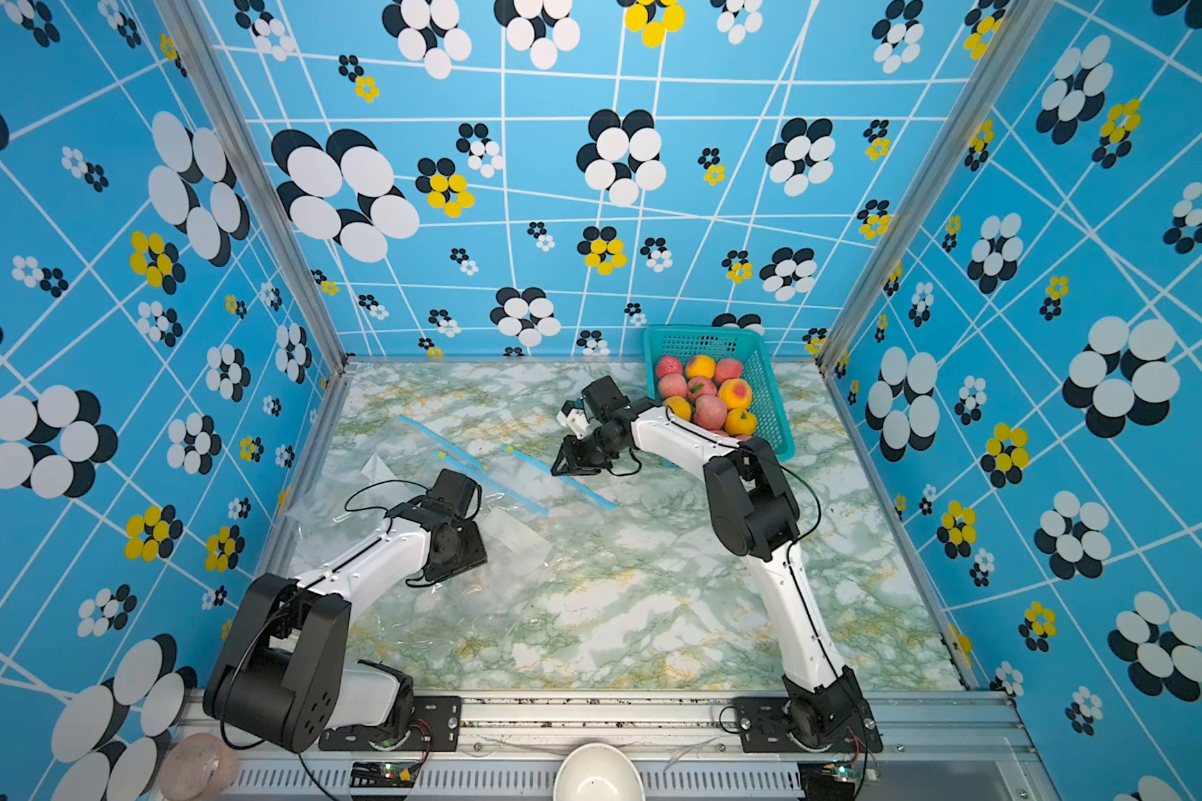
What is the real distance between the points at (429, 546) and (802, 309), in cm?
98.1
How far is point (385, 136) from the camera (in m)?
0.881
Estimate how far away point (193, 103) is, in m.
0.781
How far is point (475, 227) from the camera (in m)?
1.012
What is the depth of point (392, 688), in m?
0.641
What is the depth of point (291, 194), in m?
0.945
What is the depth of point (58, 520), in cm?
57.6
